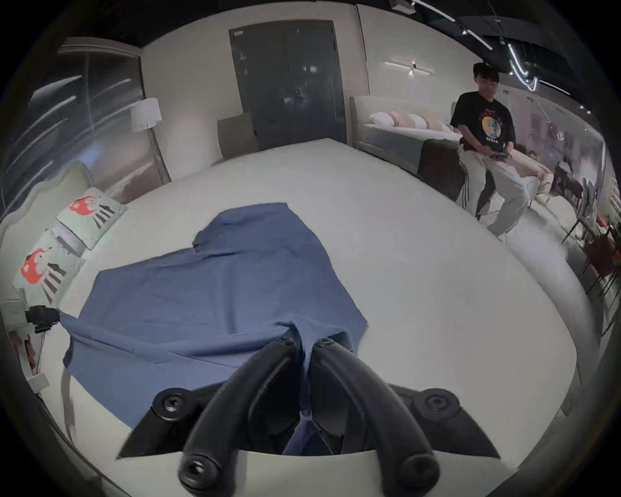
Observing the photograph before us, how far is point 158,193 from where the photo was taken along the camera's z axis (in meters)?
0.832

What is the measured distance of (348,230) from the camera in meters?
0.304

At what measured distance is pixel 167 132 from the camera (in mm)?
1704

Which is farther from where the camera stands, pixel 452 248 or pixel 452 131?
pixel 452 131

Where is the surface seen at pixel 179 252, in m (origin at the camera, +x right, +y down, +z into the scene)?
(-0.267, 0.005, 0.312)

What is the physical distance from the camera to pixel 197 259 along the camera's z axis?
0.945 feet

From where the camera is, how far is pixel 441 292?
0.629 ft

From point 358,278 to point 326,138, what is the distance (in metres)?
1.191

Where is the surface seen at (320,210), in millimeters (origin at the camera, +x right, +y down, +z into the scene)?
(20, -78, 363)

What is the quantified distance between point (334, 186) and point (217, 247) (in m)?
0.315

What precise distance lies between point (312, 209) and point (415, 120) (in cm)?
274.9

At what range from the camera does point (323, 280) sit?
225mm

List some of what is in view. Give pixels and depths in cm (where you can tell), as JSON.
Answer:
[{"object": "person", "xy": [487, 141]}, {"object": "T-shirt", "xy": [208, 295], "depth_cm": 22.6}]

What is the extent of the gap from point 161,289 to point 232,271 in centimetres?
14.4

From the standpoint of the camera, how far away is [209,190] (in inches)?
23.50

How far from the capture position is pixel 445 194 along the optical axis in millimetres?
1166

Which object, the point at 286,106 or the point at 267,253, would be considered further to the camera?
the point at 286,106

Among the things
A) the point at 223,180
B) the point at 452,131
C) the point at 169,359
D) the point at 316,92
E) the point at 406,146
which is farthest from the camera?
the point at 452,131
